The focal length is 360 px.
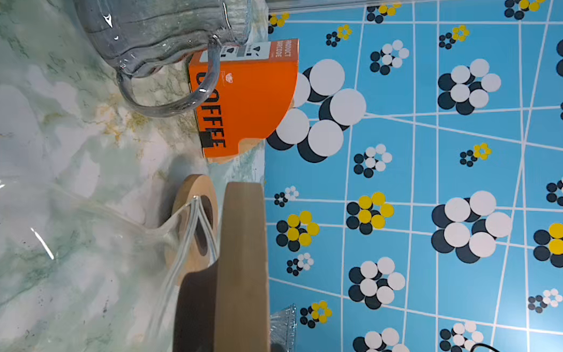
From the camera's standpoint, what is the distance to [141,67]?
0.752 feet

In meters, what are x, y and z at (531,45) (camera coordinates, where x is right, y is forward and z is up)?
(0.495, 0.777, 0.248)

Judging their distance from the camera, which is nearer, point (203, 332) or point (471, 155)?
point (203, 332)

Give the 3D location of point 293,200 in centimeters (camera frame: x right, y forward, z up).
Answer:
(2.4, 85.1, -5.0)

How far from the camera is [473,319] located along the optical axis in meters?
0.800

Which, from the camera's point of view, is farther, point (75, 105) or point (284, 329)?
point (284, 329)

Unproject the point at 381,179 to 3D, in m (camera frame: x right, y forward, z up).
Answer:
(0.213, 0.822, -0.004)

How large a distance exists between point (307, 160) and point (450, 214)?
309 mm

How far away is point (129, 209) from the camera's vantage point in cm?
27.5

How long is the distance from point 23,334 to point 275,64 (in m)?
0.286

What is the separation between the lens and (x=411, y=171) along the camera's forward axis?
0.813m

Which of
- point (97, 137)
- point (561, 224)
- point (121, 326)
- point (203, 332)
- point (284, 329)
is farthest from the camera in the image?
point (561, 224)

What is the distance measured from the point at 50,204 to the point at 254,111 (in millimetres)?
234

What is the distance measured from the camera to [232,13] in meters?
0.207

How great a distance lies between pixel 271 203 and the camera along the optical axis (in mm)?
857

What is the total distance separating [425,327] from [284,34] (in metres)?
0.674

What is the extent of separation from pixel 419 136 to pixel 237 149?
0.524 m

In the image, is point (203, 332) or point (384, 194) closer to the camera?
point (203, 332)

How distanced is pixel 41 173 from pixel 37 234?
1.25 inches

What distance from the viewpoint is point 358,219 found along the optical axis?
32.72 inches

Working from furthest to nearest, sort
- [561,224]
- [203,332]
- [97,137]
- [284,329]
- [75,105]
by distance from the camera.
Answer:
[561,224] → [284,329] → [97,137] → [75,105] → [203,332]

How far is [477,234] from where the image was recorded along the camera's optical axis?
0.796 metres

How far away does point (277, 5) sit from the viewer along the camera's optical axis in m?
0.818
